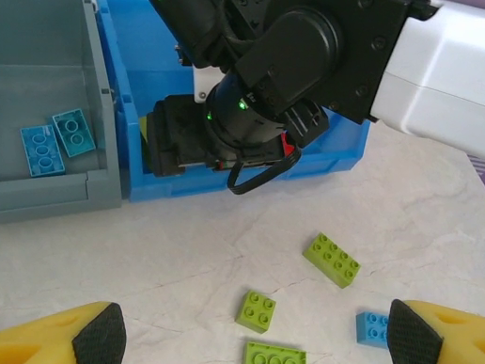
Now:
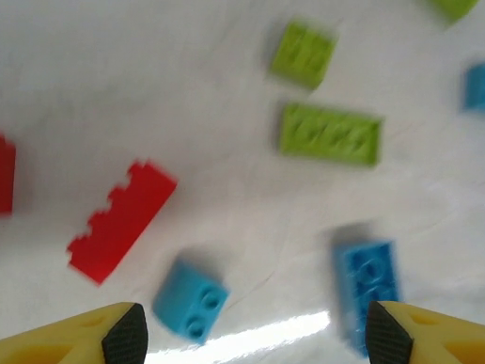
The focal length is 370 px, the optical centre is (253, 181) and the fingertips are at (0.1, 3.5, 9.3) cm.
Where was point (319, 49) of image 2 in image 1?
[266, 307]
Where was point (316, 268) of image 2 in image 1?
out of view
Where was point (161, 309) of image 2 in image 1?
out of view
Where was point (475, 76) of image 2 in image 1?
[361, 319]
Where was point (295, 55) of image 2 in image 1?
[252, 311]
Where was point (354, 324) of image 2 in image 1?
out of view
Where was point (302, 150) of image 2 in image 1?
out of view
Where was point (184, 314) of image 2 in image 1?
out of view
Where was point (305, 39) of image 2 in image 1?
[259, 301]
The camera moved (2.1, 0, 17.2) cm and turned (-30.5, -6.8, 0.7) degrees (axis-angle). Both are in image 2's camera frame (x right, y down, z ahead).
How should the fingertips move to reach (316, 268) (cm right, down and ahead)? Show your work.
In image 1: out of view, so can't triangulate
Depth by eye: about 23.2 cm
Right of the camera = (x - centre x) * depth / focal length = (316 - 253) * 23.2 / 370 = 4.0 cm
Down from the camera = (y - centre y) * depth / focal length = (268 - 181) * 23.2 / 370 = 5.5 cm
From the fingertips = (right, down, depth) - fingertips = (4.0, 5.5, 23.2) - (0.1, 3.5, 9.3) = (3.9, 2.0, 13.9) cm
Between the fingers? no
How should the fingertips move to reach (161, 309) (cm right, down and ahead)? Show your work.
In image 1: out of view, so can't triangulate
Depth by eye: about 19.8 cm
Right of the camera = (x - centre x) * depth / focal length = (161 - 253) * 19.8 / 370 = -4.9 cm
Down from the camera = (y - centre y) * depth / focal length = (309 - 181) * 19.8 / 370 = 6.8 cm
From the fingertips = (right, down, depth) - fingertips = (-4.9, 6.8, 19.8) - (0.1, 3.5, 9.3) = (-5.0, 3.3, 10.5) cm
Between the fingers? no
